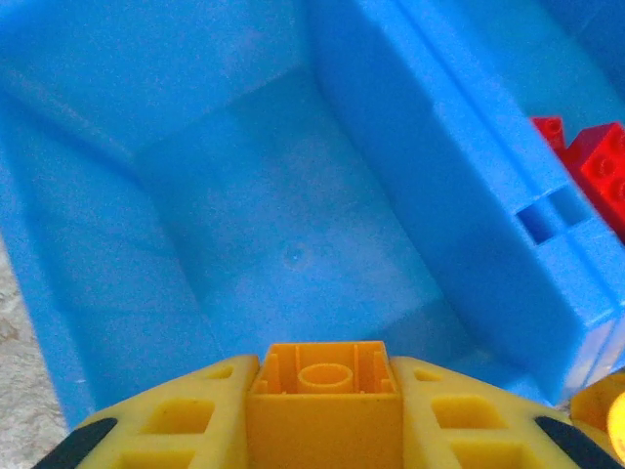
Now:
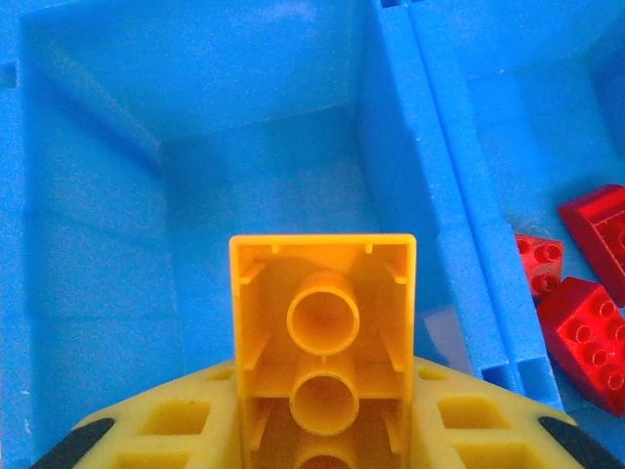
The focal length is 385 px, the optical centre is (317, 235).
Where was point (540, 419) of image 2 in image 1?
on the gripper
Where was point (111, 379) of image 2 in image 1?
[158, 369]
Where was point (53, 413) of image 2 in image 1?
[115, 399]
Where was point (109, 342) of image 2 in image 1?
[145, 335]
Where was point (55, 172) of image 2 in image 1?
[44, 180]
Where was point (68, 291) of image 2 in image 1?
[92, 288]
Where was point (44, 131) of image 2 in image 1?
[21, 143]
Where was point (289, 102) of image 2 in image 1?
[246, 77]
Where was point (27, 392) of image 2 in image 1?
[84, 381]
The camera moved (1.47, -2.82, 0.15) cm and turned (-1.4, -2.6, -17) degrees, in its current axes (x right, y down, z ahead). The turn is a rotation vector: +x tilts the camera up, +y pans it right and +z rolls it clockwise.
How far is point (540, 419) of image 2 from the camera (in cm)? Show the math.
Same point in image 1: it moves with the camera, so can't triangulate
Estimated depth ≈ 6.1 cm
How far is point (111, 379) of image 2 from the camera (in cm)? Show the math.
Same point in image 1: (158, 369)
Lens distortion: small
Without the rotation = (158, 369) rotated by (1.4, 2.6, 17) degrees = (149, 308)
Parallax in y = 308 - 379 = -71 px
Pixels from centre = 308 - 235 = 73 px
Depth = (focal length · move down - pixels from centre · move ahead) / parallax = (385 · (-2.82) - 73 · 0.15) / (-71) = (-1085.7 - 10.95) / (-71) = -1096.65 / (-71) = 15.4 cm
